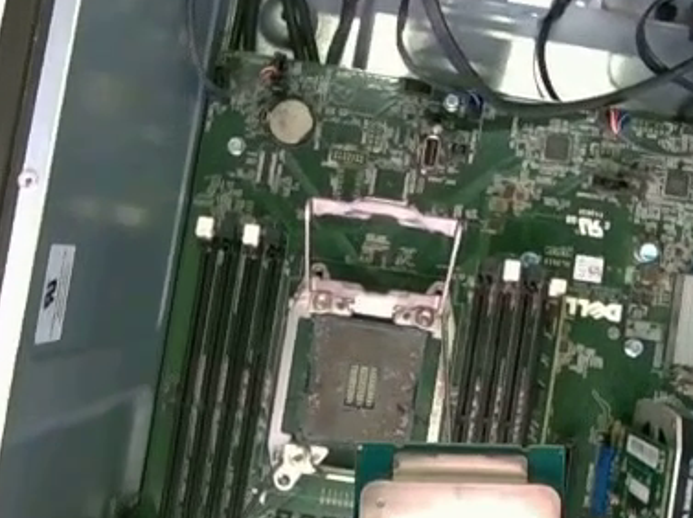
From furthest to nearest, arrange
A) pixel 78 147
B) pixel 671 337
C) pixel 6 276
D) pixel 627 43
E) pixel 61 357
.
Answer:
1. pixel 627 43
2. pixel 671 337
3. pixel 61 357
4. pixel 78 147
5. pixel 6 276

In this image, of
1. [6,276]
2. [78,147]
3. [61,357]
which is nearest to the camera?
[6,276]

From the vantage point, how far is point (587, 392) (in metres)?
0.325

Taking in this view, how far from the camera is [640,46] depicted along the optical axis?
317 millimetres

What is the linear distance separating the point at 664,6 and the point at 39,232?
30.1 cm

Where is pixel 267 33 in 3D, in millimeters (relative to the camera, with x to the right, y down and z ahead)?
(-38, -110, 359)

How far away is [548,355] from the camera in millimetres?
324

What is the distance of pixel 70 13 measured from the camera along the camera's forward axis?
19.2cm

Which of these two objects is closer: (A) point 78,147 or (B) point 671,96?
(A) point 78,147

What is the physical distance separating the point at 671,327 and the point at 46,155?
0.869 ft

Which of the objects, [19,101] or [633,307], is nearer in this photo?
[19,101]

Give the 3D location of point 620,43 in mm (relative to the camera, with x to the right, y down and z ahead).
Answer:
(134, -106, 344)

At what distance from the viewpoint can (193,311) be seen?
1.100ft

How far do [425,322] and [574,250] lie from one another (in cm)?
7.6

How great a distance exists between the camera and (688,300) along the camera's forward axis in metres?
0.317

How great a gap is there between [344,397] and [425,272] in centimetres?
6.7

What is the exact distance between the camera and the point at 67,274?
0.768ft

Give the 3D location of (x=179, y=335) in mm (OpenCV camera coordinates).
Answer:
(-75, 35, 339)

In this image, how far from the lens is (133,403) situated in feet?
1.051

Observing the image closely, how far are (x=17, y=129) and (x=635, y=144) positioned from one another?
255 millimetres

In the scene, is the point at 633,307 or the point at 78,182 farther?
the point at 633,307

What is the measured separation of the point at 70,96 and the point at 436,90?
18.3 cm

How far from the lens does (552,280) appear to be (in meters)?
0.310
